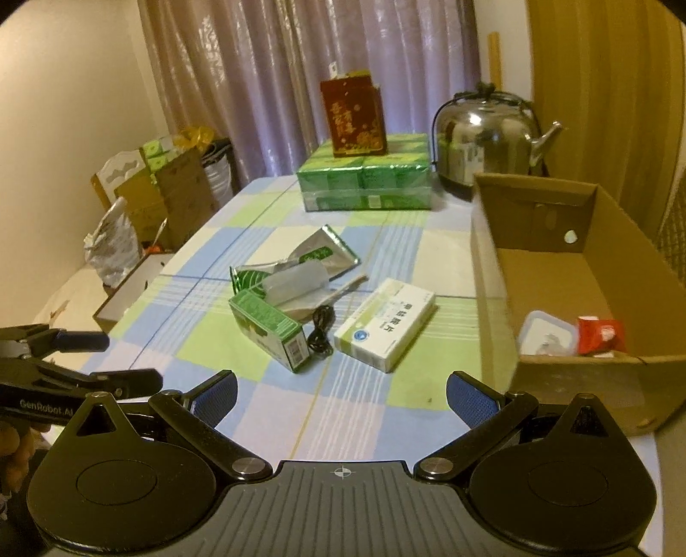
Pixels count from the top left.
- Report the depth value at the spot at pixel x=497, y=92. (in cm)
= 50
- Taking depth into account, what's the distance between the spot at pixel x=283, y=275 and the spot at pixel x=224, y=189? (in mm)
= 1375
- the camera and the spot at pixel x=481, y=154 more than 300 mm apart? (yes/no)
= Yes
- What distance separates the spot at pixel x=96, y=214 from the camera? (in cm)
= 139
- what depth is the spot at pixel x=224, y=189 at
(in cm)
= 156
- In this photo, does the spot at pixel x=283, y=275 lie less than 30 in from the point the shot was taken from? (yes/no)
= Yes
